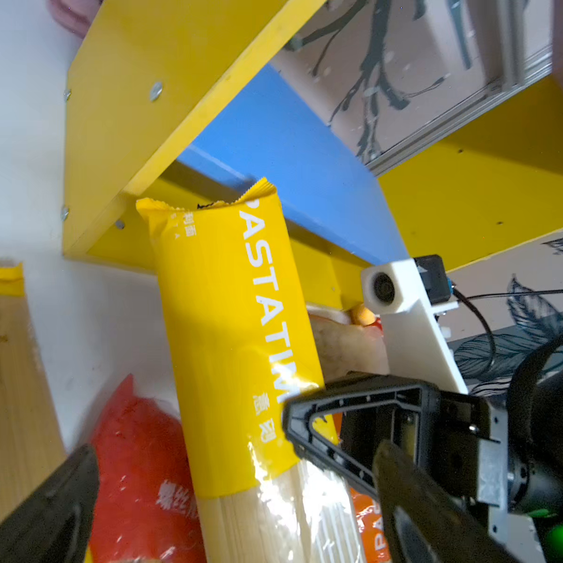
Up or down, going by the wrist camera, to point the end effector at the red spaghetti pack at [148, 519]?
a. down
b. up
a
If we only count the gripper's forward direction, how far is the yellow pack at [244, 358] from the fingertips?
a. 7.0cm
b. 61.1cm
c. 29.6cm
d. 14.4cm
a
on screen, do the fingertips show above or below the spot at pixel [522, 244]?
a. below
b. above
a
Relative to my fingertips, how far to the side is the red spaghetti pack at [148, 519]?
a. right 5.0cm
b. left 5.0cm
b
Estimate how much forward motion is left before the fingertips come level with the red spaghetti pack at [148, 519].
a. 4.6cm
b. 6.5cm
a
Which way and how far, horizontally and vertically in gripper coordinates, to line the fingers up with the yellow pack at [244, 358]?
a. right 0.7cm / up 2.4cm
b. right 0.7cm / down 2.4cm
b
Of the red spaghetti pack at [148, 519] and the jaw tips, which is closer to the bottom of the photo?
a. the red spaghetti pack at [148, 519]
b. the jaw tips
a
